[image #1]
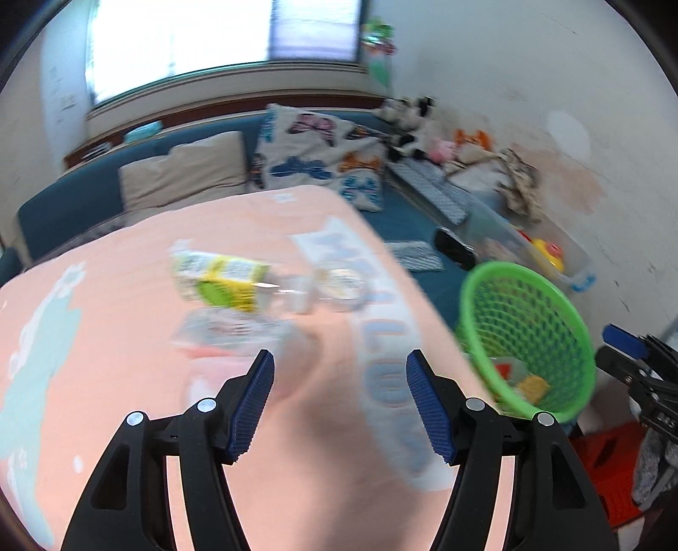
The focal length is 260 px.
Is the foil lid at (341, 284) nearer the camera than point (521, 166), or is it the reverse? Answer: the foil lid at (341, 284)
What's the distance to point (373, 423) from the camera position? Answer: approx. 212mm
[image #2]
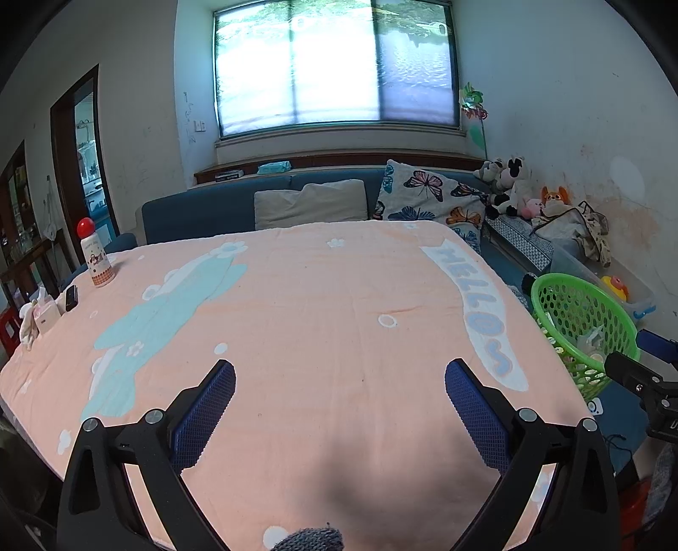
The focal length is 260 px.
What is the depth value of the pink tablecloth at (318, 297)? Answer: approx. 404mm
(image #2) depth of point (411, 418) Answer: approx. 224mm
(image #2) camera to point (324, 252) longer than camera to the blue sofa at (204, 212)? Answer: no
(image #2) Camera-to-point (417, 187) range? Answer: approx. 1189mm
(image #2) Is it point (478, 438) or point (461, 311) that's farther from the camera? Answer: point (461, 311)
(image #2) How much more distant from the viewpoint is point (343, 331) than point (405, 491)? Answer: approx. 175mm
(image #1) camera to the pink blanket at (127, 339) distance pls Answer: approx. 235mm
